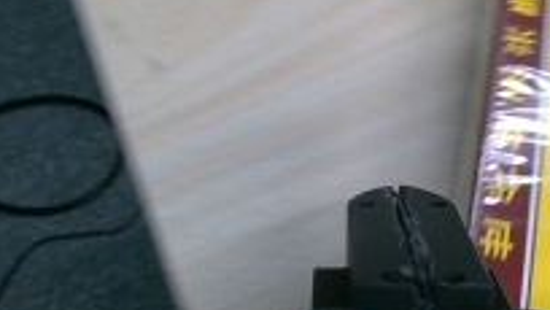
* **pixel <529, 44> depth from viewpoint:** 4.9 in
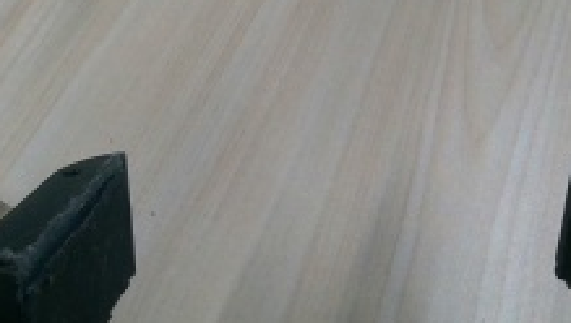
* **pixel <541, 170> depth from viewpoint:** 6.7 in
